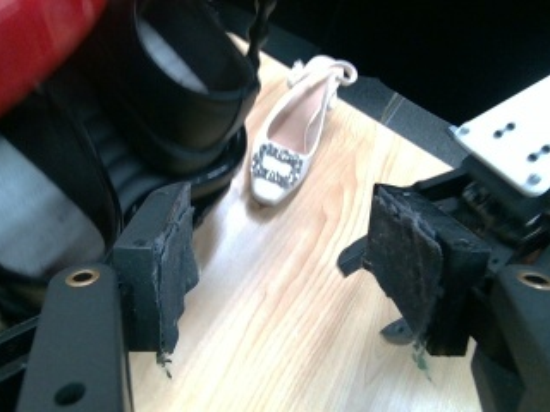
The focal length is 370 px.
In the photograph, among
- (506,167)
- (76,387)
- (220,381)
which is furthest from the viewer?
(220,381)

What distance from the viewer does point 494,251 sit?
227mm

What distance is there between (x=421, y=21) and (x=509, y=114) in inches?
44.09

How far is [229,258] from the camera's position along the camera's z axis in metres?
0.398

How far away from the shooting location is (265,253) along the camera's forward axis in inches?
16.29

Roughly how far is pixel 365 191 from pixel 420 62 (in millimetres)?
943

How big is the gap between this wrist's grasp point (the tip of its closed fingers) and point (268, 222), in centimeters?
32.3

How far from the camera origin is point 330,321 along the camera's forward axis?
15.48 inches

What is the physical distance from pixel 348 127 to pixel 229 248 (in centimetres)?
27.1

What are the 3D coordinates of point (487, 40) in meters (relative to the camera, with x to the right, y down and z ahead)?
(0.609, -0.479, 1.124)

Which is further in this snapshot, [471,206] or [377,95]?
[377,95]

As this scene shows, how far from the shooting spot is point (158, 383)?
1.043 feet

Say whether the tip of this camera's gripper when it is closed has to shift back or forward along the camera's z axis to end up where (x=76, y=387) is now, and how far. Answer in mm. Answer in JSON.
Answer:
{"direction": "back", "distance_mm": 65}

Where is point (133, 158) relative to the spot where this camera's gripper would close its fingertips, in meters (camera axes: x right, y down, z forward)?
(-0.107, -0.038, 0.161)

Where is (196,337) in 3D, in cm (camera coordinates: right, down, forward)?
(-7.4, 12.4, 34.7)

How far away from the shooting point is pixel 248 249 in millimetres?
409

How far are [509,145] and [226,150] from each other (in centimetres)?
21.0

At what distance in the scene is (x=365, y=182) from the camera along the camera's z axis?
50.8 centimetres

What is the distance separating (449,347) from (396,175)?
0.473 metres

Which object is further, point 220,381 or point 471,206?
point 220,381

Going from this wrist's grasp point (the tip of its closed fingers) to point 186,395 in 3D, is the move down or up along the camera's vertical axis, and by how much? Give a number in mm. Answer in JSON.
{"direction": "down", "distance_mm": 164}

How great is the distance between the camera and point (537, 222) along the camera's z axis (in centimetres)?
22.5

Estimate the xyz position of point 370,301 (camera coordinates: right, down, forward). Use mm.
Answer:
(104, 105, 419)

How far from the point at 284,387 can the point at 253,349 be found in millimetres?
44

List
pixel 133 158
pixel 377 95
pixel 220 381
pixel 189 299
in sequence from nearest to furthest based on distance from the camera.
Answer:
pixel 133 158
pixel 220 381
pixel 189 299
pixel 377 95

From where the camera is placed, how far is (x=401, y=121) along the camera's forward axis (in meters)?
1.425

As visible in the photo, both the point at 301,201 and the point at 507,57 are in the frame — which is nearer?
the point at 301,201
